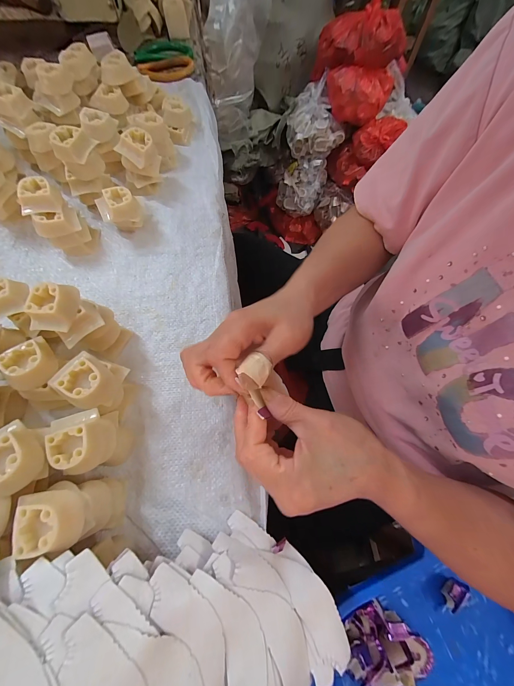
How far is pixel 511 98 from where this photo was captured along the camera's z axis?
170 millimetres

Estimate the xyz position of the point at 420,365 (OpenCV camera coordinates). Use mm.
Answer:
(152, 21, 244)

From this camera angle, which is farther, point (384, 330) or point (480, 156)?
point (384, 330)

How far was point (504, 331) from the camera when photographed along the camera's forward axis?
188 mm

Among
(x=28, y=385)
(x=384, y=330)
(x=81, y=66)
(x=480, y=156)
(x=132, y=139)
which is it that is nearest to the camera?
(x=480, y=156)

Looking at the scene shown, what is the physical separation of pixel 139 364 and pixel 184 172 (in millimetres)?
287

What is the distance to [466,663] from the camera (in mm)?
405

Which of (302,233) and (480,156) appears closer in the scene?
(480,156)

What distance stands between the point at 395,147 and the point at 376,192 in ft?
0.144

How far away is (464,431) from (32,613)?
1.031 feet

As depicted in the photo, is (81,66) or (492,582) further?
(81,66)

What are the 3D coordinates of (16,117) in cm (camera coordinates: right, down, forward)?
(-29.6, -27.7, 32.3)

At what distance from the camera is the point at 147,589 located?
186 millimetres

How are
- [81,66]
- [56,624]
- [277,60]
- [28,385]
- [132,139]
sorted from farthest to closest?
[277,60] → [81,66] → [132,139] → [28,385] → [56,624]

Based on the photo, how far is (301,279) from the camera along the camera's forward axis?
0.238m

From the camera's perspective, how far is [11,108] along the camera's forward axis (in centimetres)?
31.7

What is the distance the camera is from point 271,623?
21.0cm

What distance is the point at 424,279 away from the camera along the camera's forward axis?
22.8 centimetres

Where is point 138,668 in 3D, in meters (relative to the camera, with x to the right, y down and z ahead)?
(-0.075, 0.206, 0.166)

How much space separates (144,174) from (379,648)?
0.739 m

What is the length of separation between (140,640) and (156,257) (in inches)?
13.66

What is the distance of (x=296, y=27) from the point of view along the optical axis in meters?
0.972

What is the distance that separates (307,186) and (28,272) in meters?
1.059
